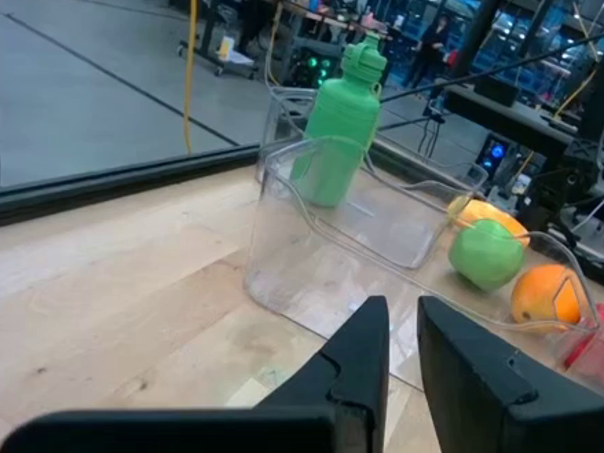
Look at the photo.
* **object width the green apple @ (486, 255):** 7 cm
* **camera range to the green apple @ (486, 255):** 48 cm
